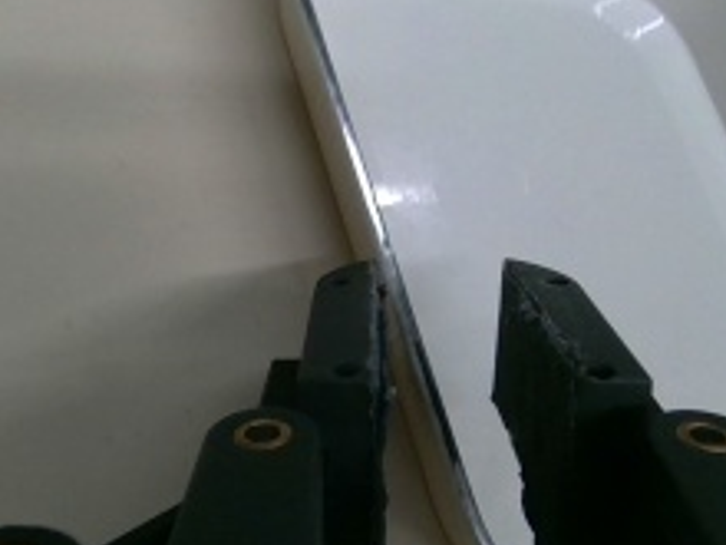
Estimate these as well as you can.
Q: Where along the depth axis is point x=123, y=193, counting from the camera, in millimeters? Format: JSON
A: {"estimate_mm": 121}
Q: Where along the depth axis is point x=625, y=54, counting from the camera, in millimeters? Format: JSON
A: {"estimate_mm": 209}
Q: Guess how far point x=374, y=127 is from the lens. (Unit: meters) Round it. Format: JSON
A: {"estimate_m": 0.15}
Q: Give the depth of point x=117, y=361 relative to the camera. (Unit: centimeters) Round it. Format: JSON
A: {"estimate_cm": 11}
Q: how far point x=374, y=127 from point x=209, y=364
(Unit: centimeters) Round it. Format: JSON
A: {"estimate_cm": 6}
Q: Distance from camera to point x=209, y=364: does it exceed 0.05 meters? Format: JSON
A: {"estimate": true}
